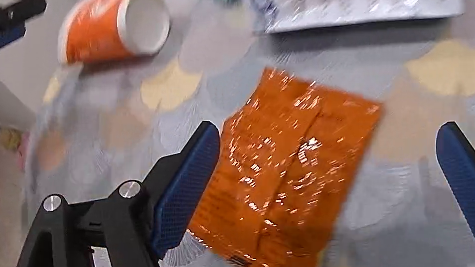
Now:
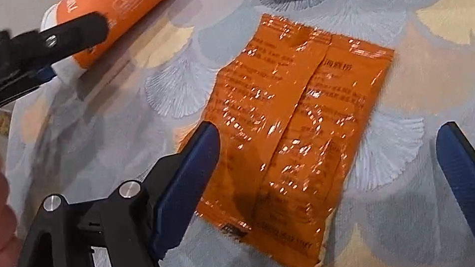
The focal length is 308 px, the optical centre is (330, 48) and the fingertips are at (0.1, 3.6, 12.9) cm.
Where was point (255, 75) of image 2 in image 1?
[257, 126]
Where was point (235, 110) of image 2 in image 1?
[240, 157]
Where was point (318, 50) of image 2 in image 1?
[315, 103]
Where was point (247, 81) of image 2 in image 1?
[251, 131]
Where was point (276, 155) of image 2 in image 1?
[275, 198]
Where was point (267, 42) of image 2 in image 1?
[269, 94]
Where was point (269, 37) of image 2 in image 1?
[270, 89]
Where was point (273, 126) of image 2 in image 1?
[273, 172]
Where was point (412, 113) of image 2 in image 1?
[399, 161]
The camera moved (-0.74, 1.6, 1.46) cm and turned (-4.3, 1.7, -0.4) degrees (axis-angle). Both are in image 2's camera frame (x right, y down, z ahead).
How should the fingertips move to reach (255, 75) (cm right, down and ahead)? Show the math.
Same point in image 1: (257, 126)
Lens distortion: too large to triangulate
Estimated depth ≈ 14.5 cm
Right of the camera = (x - centre x) * depth / focal length = (255 - 330) * 14.5 / 308 = -3.5 cm
Down from the camera = (y - centre y) * depth / focal length = (75 - 48) * 14.5 / 308 = 1.3 cm
From the fingertips = (right, down, depth) - fingertips = (-3.5, 1.3, 14.5) - (0.1, 3.6, 12.9) = (-3.6, -2.3, 1.6) cm
Would the fingertips close on that exact spot? no
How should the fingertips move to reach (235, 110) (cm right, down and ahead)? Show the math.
Same point in image 1: (240, 157)
Lens distortion: too large to triangulate
Estimated depth ≈ 13.5 cm
Right of the camera ≈ -4.4 cm
Down from the camera ≈ 2.9 cm
From the fingertips = (right, down, depth) - fingertips = (-4.4, 2.9, 13.5) - (0.1, 3.6, 12.9) = (-4.5, -0.7, 0.6) cm
Would the fingertips close on that exact spot? maybe
